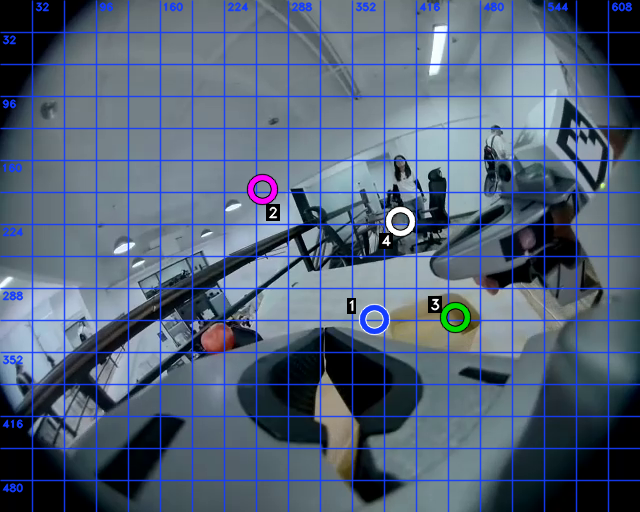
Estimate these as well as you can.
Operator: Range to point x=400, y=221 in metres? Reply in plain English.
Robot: From the viewpoint of this photo, point x=400, y=221 is 2.83 metres away.
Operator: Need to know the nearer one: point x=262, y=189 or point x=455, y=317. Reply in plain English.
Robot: Of point x=262, y=189 and point x=455, y=317, the one in front from the camera's view is point x=455, y=317.
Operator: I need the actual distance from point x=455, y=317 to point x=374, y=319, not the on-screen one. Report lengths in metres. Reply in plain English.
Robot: The estimated distance from point x=374, y=319 to point x=455, y=317 is 0.18 metres.
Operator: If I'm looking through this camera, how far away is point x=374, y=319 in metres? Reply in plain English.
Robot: From the lens, point x=374, y=319 is about 0.35 metres away.
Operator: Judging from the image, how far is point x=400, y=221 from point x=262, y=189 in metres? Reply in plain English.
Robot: Measured point to point, point x=400, y=221 and point x=262, y=189 are 3.73 metres apart.
